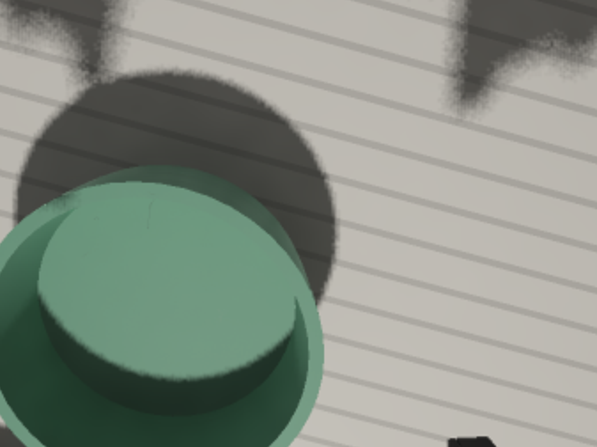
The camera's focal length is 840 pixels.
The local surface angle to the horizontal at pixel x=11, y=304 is 82 deg.
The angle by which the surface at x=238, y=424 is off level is 81 deg.
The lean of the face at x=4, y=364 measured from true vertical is 7 deg.
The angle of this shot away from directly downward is 19 deg.
